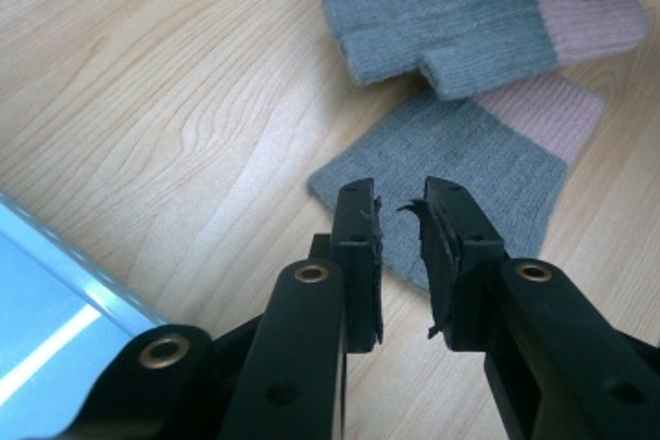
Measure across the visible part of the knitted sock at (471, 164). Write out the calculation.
Real size ≈ 10.6 cm
Edge pixels: (418, 96), (538, 249)
Apparent size = √((538 - 418)² + (249 - 96)²) = 194 px
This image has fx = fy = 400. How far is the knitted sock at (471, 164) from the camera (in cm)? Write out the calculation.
Distance from the camera = focal length · real size / apparent size = 400 · 10.6 / 194 = 21.9 cm
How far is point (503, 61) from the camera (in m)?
0.189
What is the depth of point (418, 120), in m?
0.220
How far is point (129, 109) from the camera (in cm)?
20.4
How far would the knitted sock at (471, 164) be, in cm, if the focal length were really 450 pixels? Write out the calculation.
Distance from the camera = focal length · real size / apparent size = 450 · 10.6 / 194 = 24.6 cm
